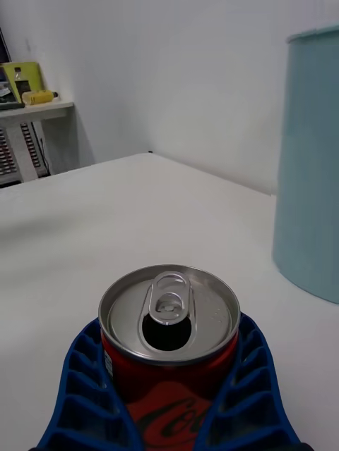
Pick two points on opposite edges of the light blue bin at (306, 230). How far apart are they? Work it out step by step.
Real span ≈ 22.1 cm
Opposite edges: (305, 33), (305, 289)
Span in pixels = 289 − 33 = 256 px
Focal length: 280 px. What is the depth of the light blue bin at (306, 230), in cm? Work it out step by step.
Distance = focal length × real span / span in pixels = 280 × 22.1 / 256 = 24.2 cm
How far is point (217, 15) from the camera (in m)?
0.46
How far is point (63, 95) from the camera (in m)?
1.47
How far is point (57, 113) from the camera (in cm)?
141.9
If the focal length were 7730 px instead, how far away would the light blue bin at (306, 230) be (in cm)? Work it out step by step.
Distance = focal length × real span / span in pixels = 7730 × 22.1 / 256 = 667.3 cm
